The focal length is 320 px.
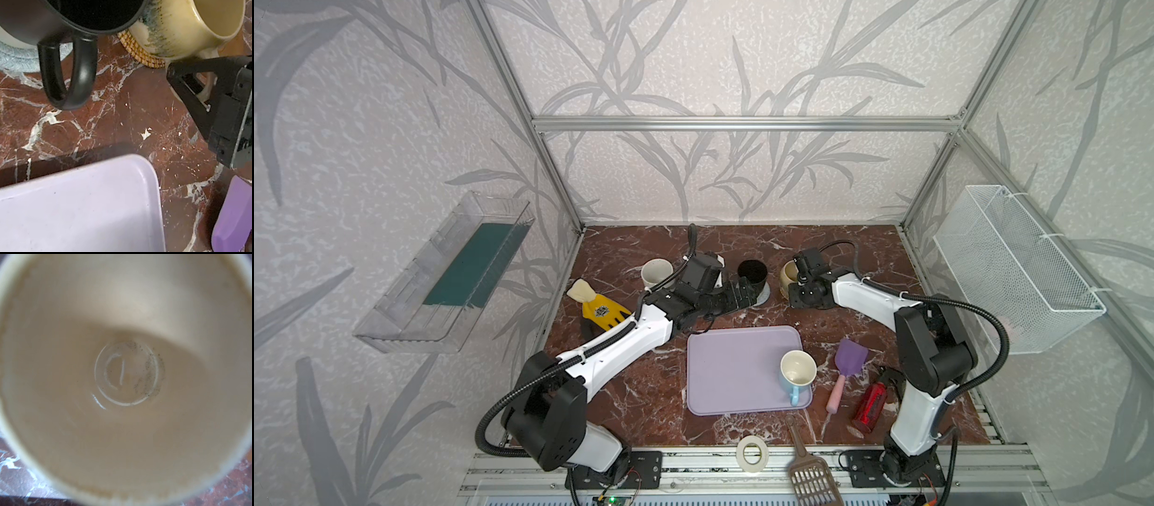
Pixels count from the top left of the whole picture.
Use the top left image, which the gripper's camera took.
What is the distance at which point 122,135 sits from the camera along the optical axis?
0.315 m

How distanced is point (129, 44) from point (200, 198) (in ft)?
0.623

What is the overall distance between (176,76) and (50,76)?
0.397ft

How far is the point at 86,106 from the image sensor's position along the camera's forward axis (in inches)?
11.35

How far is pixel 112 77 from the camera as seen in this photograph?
1.008 feet

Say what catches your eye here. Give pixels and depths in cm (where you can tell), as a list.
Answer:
- tan rattan coaster (140,49)
- grey-blue woven coaster (5,57): 23.7 cm

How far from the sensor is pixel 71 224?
275 mm

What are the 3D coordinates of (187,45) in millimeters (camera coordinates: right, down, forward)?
(51, -63, 264)

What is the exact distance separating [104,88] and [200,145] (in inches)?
5.94

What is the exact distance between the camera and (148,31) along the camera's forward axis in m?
0.271

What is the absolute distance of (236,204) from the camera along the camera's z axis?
1.296 feet

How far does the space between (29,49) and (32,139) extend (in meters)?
0.066

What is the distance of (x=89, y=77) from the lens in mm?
181

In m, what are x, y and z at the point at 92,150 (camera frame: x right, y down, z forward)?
(-0.029, 0.019, 0.293)

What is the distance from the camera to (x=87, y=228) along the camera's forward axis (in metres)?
0.285
